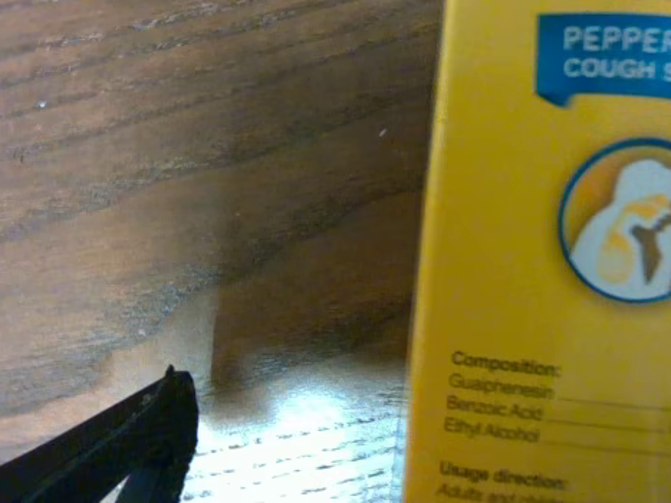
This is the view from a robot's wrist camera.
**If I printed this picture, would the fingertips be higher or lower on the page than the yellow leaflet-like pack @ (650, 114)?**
lower

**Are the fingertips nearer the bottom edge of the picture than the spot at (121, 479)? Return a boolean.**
false

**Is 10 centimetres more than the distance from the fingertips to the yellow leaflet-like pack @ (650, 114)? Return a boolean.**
true

